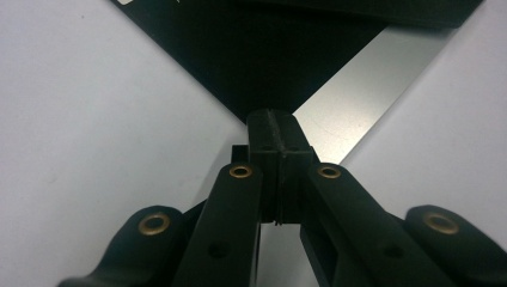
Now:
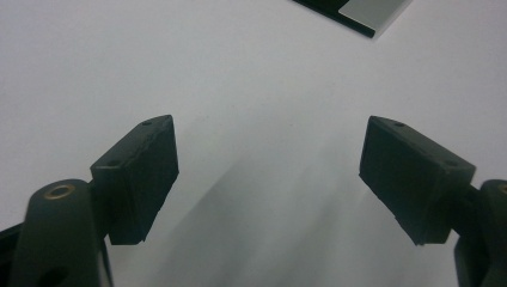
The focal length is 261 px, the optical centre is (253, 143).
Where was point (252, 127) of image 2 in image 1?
out of view
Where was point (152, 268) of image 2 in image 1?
out of view
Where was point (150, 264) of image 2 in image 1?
out of view
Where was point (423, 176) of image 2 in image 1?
on the gripper
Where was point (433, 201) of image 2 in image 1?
on the gripper
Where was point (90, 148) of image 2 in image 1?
out of view
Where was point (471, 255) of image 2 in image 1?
on the gripper
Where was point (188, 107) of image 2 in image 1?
out of view
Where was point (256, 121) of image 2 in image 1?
out of view
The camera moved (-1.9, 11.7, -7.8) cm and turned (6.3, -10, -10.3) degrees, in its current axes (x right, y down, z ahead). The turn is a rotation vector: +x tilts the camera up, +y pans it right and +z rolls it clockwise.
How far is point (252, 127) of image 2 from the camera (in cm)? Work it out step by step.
In image 1: out of view, so can't triangulate
Depth by eye: about 13.8 cm
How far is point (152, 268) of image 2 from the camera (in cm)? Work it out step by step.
In image 1: out of view, so can't triangulate
Depth by eye: about 10.5 cm
